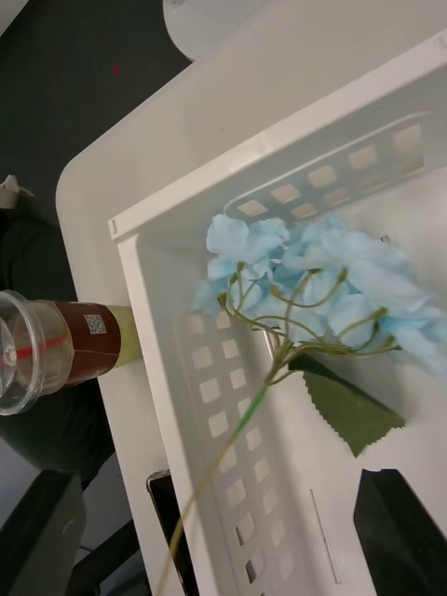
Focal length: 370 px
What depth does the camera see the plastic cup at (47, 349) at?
Approximately 269 mm.
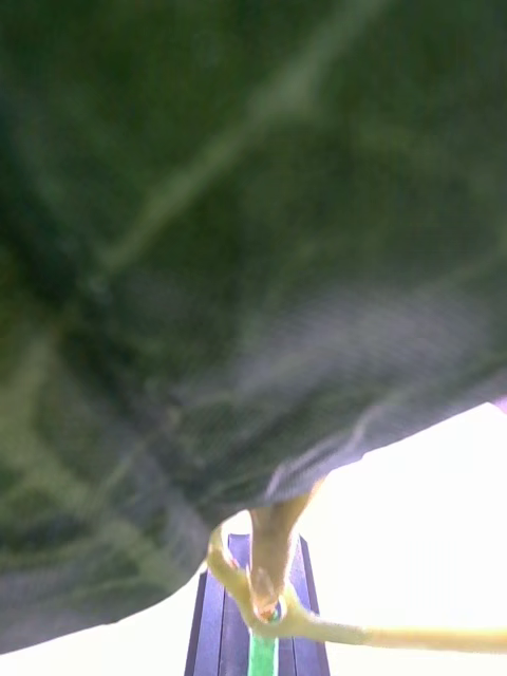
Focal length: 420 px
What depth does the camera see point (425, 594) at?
Approximately 406 mm.
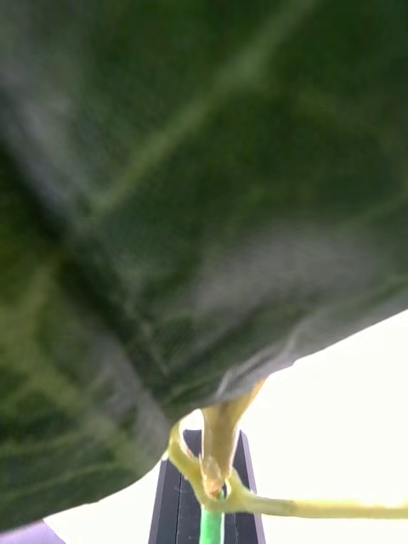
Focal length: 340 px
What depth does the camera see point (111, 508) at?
Approximately 407 mm.
